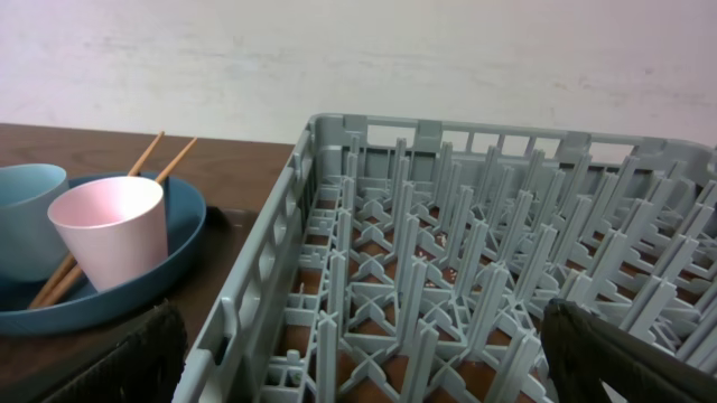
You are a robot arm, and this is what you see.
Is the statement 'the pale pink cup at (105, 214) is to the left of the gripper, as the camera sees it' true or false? True
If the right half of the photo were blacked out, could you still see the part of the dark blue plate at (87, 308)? Yes
